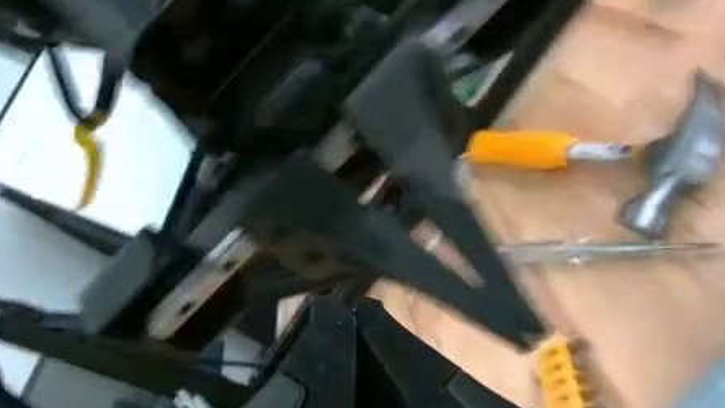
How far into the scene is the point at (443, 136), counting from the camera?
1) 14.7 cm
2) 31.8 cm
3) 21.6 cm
1
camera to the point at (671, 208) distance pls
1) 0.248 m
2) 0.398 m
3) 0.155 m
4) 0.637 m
1
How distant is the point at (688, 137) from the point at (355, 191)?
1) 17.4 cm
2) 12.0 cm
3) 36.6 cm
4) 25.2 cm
1
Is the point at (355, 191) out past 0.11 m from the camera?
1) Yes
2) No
1
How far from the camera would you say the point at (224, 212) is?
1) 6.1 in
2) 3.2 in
1
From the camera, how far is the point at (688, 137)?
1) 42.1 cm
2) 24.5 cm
2
